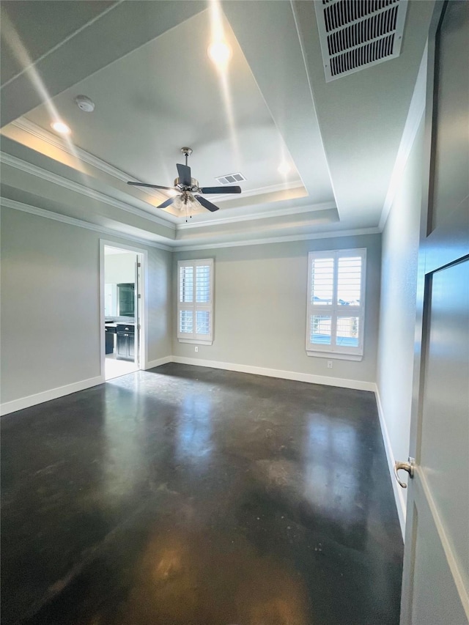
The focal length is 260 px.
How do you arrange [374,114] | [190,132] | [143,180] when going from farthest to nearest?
1. [143,180]
2. [190,132]
3. [374,114]

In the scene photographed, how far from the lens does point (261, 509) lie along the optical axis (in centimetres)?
181

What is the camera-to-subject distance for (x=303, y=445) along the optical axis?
8.58ft

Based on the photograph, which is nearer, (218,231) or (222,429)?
(222,429)

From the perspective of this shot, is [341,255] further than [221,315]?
No

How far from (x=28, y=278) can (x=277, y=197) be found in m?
3.62

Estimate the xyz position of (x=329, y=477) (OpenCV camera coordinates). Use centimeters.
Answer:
(80, 139, 216)

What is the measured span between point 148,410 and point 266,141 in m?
3.49

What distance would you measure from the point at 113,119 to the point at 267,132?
142 cm

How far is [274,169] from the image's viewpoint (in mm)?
3182

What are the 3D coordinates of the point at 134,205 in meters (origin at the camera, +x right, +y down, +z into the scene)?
(-1.55, -1.66, 3.96)

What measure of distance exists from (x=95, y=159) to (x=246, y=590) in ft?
13.1

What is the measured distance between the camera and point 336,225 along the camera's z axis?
3.96 meters

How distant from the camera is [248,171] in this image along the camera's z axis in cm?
323

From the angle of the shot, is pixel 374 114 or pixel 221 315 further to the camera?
pixel 221 315

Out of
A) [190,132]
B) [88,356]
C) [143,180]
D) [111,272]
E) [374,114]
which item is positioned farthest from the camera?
[111,272]

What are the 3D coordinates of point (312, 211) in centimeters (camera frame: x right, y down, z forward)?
(121, -156, 395)

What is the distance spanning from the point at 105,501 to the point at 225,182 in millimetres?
3724

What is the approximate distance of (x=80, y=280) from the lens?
4035 mm

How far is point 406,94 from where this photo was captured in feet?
4.86

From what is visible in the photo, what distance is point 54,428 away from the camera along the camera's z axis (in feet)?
9.57

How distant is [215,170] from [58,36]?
2123 millimetres

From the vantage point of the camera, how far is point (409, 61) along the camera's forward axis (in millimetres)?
1276
